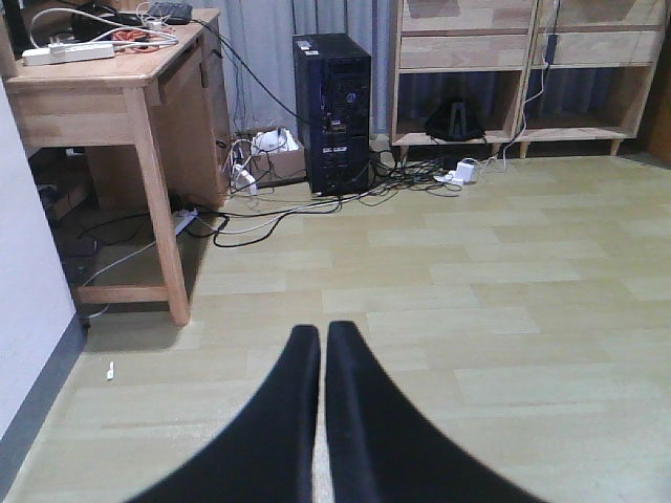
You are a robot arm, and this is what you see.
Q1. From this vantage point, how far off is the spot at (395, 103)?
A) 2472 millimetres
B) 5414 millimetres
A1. A

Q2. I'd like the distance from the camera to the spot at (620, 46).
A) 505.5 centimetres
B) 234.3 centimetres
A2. B

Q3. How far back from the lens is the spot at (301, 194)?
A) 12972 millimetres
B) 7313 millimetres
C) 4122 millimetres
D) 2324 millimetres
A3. D

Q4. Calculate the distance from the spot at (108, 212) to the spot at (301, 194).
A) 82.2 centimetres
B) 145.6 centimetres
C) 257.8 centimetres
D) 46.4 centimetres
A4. A

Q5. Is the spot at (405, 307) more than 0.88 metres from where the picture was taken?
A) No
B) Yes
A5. B

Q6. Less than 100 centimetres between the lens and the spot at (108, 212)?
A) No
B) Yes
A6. A

